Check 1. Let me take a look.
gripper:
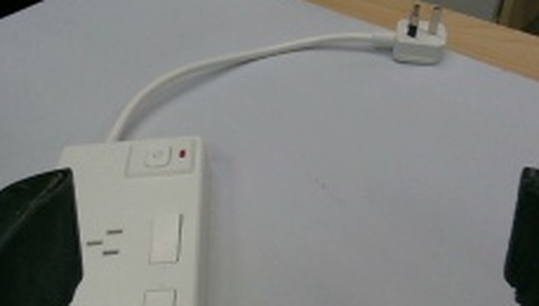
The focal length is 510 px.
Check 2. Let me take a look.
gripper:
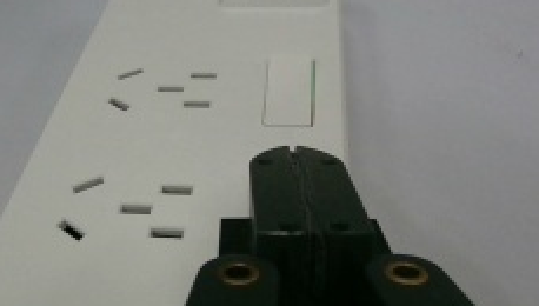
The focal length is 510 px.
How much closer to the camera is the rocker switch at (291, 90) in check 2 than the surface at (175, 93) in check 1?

9.0 inches

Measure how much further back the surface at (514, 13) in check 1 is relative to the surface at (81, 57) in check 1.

approx. 39.2 inches

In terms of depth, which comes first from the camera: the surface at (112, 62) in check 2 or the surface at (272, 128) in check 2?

the surface at (272, 128) in check 2

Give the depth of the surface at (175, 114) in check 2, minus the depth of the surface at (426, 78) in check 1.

-8.8 inches

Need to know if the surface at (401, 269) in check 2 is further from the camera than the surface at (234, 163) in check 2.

no

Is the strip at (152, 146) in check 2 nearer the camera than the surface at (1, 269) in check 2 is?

no

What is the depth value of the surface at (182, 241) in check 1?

approx. 9.6 inches

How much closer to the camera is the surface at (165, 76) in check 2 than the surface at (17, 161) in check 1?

6.8 inches

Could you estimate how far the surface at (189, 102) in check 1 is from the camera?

approx. 14.4 inches

